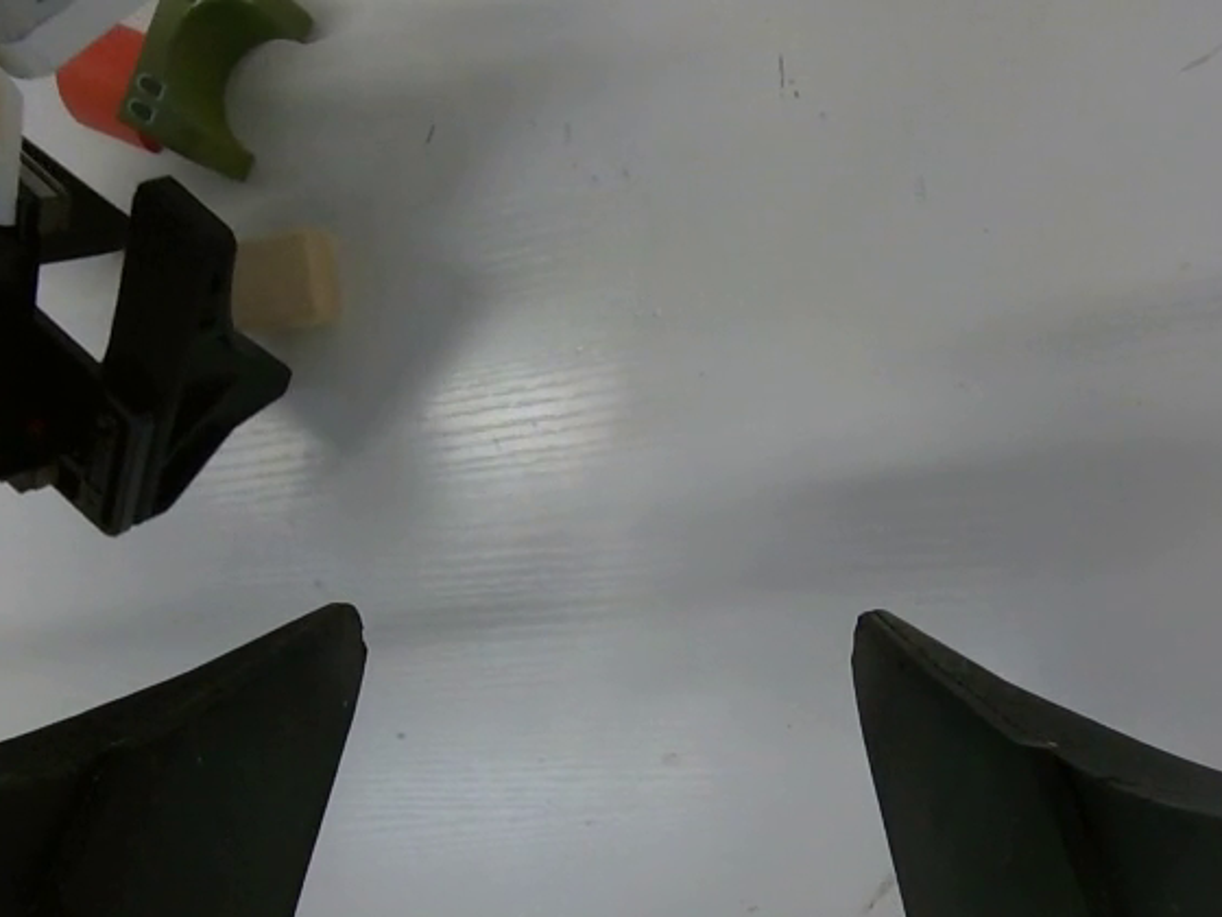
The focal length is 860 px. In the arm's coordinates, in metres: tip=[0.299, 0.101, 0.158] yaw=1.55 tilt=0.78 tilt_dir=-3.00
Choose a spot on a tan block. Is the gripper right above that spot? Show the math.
Tan block: at (291, 280)
Where the gripper would land: (689, 531)
Offset right in the image: about -0.131 m
Offset up in the image: about 0.082 m
Image right, in the arm's axes = (cos(yaw), sin(yaw)) = (cos(1.55), sin(1.55)) = (0.021, 1.000)
Image up, in the arm's axes = (-sin(yaw), cos(yaw)) = (-1.000, 0.021)
Move = offset right * image right + offset up * image up = -0.131 * (0.021, 1.000) + 0.082 * (-1.000, 0.021) = (-0.085, -0.129) m
Goal = tip + move = (0.299, 0.101) + (-0.085, -0.129) = (0.214, -0.028) m
Length of the move = sqrt((-0.085)^2 + (-0.129)^2) = 0.154 m
Lined up (within 0.02 m)? 0.154 >= 0.02, so no
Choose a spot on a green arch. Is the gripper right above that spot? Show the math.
Green arch: at (214, 77)
Where the gripper would land: (689, 531)
Offset right in the image: about -0.159 m
Offset up in the image: about 0.151 m
Image right, in the arm's axes = (cos(yaw), sin(yaw)) = (cos(1.55), sin(1.55)) = (0.021, 1.000)
Image up, in the arm's axes = (-sin(yaw), cos(yaw)) = (-1.000, 0.021)
Move = offset right * image right + offset up * image up = -0.159 * (0.021, 1.000) + 0.151 * (-1.000, 0.021) = (-0.154, -0.156) m
Goal = tip + move = (0.299, 0.101) + (-0.154, -0.156) = (0.145, -0.055) m
Length of the move = sqrt((-0.154)^2 + (-0.156)^2) = 0.219 m
Lined up (within 0.02 m)? 0.219 >= 0.02, so no
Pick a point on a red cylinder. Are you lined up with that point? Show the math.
Red cylinder: at (94, 84)
Where the gripper would land: (689, 531)
Offset right in the image: about -0.195 m
Offset up in the image: about 0.147 m
Image right, in the arm's axes = (cos(yaw), sin(yaw)) = (cos(1.55), sin(1.55)) = (0.021, 1.000)
Image up, in the arm's axes = (-sin(yaw), cos(yaw)) = (-1.000, 0.021)
Move = offset right * image right + offset up * image up = -0.195 * (0.021, 1.000) + 0.147 * (-1.000, 0.021) = (-0.151, -0.192) m
Goal = tip + move = (0.299, 0.101) + (-0.151, -0.192) = (0.148, -0.091) m
Length of the move = sqrt((-0.151)^2 + (-0.192)^2) = 0.244 m
Lined up (within 0.02 m)? 0.244 >= 0.02, so no
